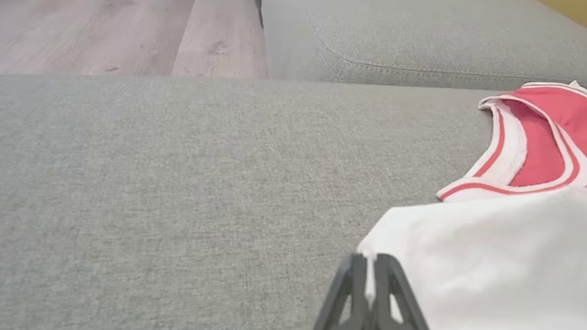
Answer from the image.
The scene depth at the spot at pixel x=141, y=40 is 59 inches.
The picture puts the spot at pixel x=313, y=297 at a depth of 6 inches.
A straight line from the spot at pixel x=480, y=25 to the spot at pixel x=388, y=30 would be 6 inches long.
